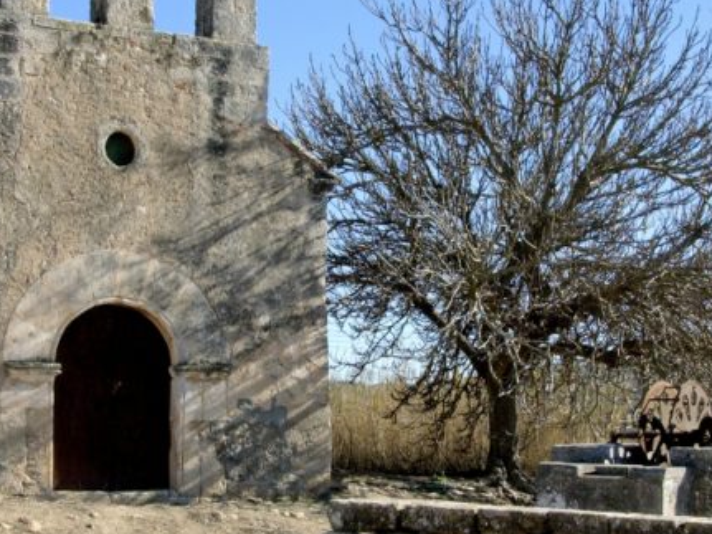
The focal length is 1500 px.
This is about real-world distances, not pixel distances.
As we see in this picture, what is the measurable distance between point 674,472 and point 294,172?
250 inches

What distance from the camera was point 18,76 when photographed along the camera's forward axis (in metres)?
14.0

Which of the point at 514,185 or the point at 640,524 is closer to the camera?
the point at 640,524

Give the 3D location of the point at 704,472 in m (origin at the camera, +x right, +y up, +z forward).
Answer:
(2.44, -1.43, 10.52)

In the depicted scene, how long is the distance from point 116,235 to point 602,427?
23.8 feet

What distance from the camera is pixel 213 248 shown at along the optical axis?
14.8 m

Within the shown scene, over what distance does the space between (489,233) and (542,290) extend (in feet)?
2.96

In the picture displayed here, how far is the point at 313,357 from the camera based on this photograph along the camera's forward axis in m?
15.2

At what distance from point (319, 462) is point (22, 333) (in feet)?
11.0

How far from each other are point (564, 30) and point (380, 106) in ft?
7.49

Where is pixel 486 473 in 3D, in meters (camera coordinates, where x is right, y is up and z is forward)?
(1.58, -2.51, 18.27)

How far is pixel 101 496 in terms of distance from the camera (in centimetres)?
1393

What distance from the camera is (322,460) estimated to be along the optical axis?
15.2 m

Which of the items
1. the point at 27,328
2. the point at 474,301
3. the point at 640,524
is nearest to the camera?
the point at 640,524

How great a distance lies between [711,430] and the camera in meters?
11.2

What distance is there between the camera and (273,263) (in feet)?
49.8

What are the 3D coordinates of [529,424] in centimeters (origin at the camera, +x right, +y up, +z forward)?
(206, -186, 1784)

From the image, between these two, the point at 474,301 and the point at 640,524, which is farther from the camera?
the point at 474,301

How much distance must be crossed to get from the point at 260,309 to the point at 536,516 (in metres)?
6.16

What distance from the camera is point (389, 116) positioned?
17348 millimetres

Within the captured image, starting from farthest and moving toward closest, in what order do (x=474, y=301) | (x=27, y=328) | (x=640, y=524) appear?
(x=474, y=301)
(x=27, y=328)
(x=640, y=524)

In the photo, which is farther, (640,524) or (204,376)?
(204,376)

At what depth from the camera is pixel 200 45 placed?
14964mm
